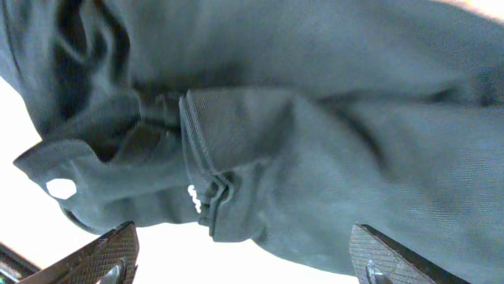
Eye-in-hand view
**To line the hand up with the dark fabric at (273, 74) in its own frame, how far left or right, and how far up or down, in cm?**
right: 1.5; up: 4.2

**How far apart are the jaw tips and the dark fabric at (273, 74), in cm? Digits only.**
10.3

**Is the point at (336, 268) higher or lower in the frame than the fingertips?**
lower

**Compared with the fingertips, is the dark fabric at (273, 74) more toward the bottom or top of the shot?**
top

